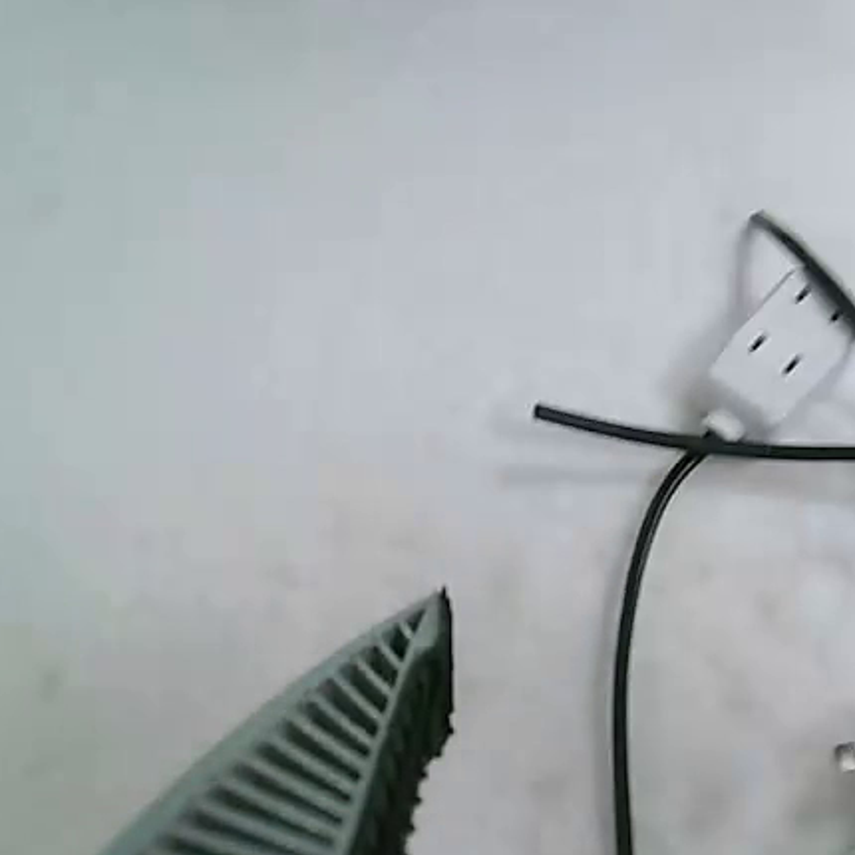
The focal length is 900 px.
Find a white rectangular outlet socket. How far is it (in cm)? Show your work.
Position in the image: (784, 352)
Edges: (721, 413), (828, 306)
Span in pixels = sqrt((828 - 721)^2 + (413 - 306)^2) = 151 px
Real span ≈ 4.2 cm
Depth = focal length * real span / span in pixels = 900 * 4.2 / 151 = 25.0 cm
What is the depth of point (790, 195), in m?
0.267
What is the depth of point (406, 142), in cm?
28.5
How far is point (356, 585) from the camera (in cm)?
22.9
